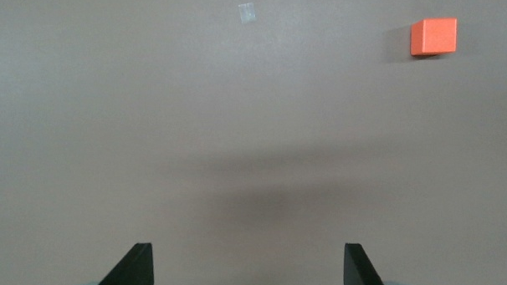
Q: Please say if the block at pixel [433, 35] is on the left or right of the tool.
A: Right for the block at pixel [433, 35].
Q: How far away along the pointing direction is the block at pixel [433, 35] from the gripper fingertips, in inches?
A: Still 13.0 in.
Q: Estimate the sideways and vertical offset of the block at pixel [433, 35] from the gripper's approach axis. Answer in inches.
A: Move the gripper 9.9 in right and 6.7 in up.
